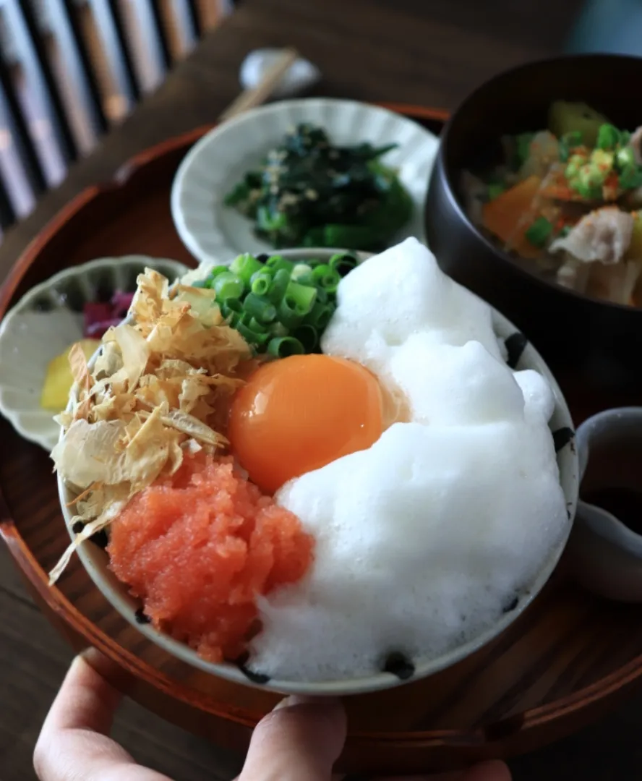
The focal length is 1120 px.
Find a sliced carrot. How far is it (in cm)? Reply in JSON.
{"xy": [514, 215], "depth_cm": 41.1}
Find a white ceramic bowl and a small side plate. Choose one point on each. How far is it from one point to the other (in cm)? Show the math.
White ceramic bowl: pixel (378, 679), depth ≈ 30.0 cm
Small side plate: pixel (267, 134), depth ≈ 48.2 cm
Offset in the image plane ≈ 19.2 cm
Depth offset = 48.2 - 30.0 = 18.2 cm
Distance = sqrt(offset in the image plane^2 + depth offset^2) = sqrt(19.2^2 + 18.2^2) = 26.5 cm
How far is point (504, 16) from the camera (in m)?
0.558
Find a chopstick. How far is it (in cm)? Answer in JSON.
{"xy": [262, 86], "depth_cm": 49.9}
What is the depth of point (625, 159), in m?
0.407
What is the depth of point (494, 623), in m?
0.308
